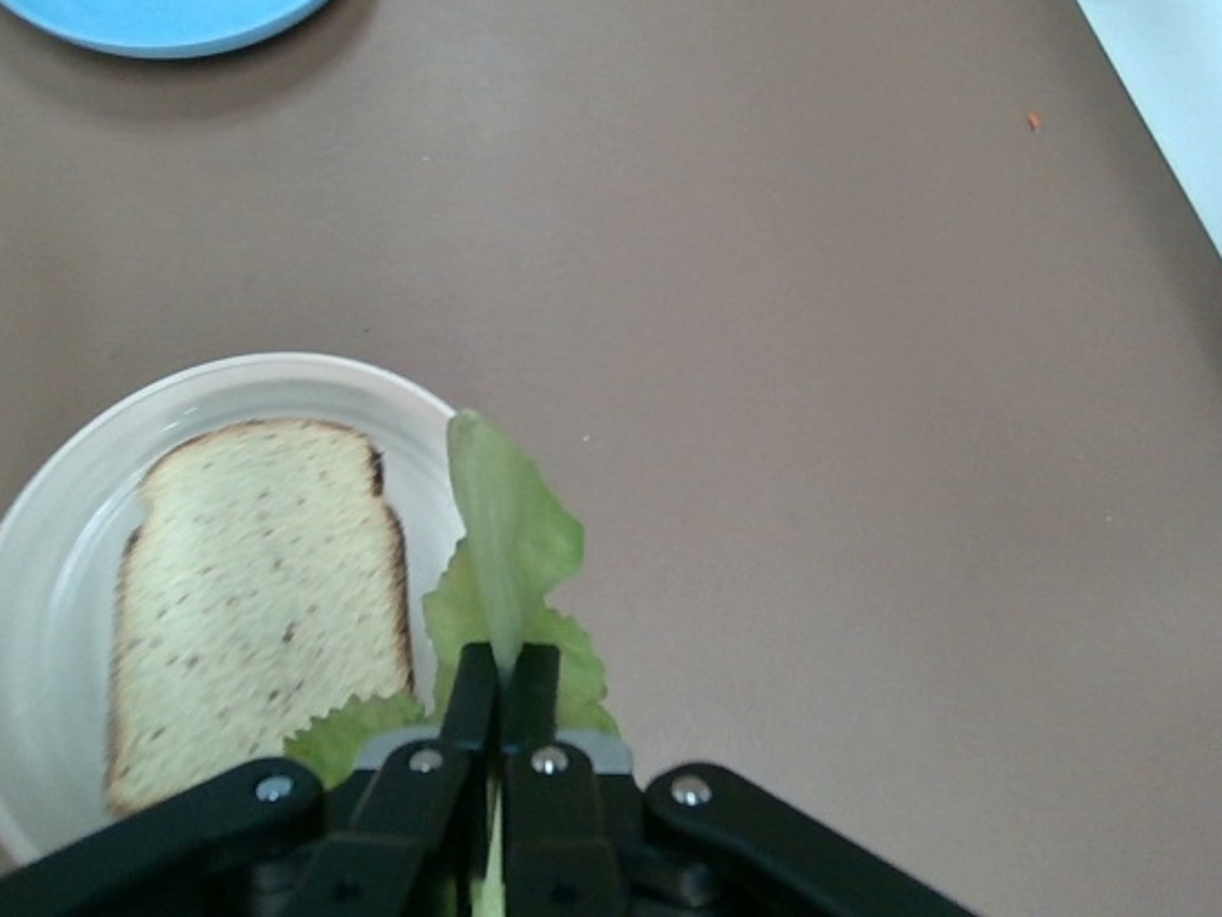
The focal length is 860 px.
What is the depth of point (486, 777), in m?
0.128
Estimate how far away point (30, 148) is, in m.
0.388
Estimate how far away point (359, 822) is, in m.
0.103
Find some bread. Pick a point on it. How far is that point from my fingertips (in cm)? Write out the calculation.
Where the fingertips would meet: pixel (513, 700), depth ~ 16.4 cm
Bread: pixel (261, 593), depth ~ 31.2 cm
Forward = object depth - fingertip depth = 31.2 - 16.4 = 14.8 cm
Right of the fingertips ~ -10.1 cm
Down from the fingertips ~ 1.5 cm
Distance = sqrt(forward**2 + right**2 + down**2) = sqrt(14.8**2 + (-10.1)**2 + 1.5**2) = 18.0 cm
